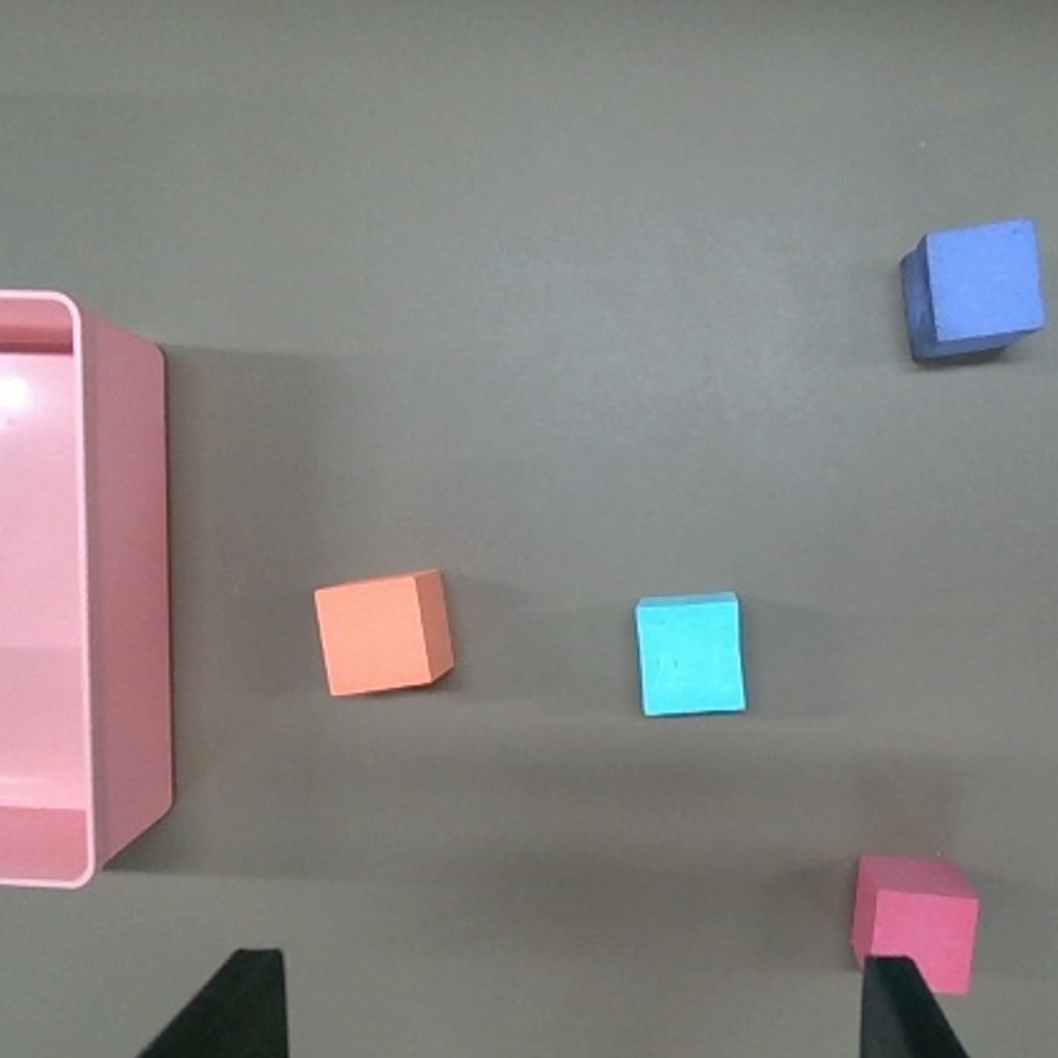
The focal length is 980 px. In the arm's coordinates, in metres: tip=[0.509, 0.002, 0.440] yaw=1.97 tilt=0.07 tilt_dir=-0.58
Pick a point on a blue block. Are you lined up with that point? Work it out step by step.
Blue block: at (691, 661)
Going straight down, the gripper lands at: (660, 633)
Error right in the image ≈ 0.017 m
Error up in the image ≈ -0.016 m
Image right, in the arm's axes = (cos(yaw), sin(yaw)) = (cos(1.97), sin(1.97)) = (-0.389, 0.921)
Image up, in the arm's axes = (-sin(yaw), cos(yaw)) = (-0.921, -0.389)
Move = error right * image right + error up * image up = 0.017 * (-0.389, 0.921) + (-0.016) * (-0.921, -0.389) = (0.008, 0.022) m
Target = tip + move = (0.509, 0.002) + (0.008, 0.022) = (0.517, 0.024) m
Distance to move = sqrt(0.008^2 + 0.022^2) = 0.023 m
Lined up (within 0.02 m)? 0.023 >= 0.02, so no
